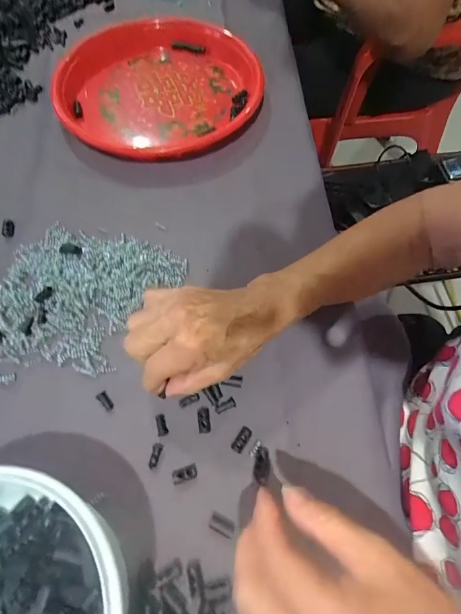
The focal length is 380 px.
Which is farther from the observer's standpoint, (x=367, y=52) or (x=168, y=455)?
(x=367, y=52)

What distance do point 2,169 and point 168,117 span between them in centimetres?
19.8

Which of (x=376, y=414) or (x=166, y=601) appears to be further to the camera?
(x=376, y=414)

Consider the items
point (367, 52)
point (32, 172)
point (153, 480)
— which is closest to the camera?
point (153, 480)

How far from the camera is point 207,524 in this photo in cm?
27.6

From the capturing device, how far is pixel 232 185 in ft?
1.396

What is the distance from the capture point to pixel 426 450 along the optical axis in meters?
0.326

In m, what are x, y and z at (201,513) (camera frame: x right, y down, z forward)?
(-0.022, 0.154, 0.280)

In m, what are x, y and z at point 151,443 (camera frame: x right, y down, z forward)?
(-0.063, 0.110, 0.301)

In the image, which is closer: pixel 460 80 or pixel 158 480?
pixel 158 480

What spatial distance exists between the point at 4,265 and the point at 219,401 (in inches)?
9.94

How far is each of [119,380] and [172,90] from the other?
37.7 centimetres

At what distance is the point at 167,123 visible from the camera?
1.481ft

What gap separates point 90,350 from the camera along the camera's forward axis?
33.3cm

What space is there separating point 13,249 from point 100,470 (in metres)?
0.237

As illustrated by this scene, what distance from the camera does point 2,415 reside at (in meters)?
0.311

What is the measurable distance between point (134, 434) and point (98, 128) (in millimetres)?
356

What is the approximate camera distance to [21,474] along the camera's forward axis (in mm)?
226

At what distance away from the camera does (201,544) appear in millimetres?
271

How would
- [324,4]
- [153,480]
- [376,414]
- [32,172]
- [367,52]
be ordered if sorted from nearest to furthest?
[153,480] → [376,414] → [32,172] → [367,52] → [324,4]

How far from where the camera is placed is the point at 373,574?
0.630ft

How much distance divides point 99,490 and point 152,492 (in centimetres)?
4.0

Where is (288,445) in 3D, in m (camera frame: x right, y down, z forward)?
(0.047, 0.113, 0.305)
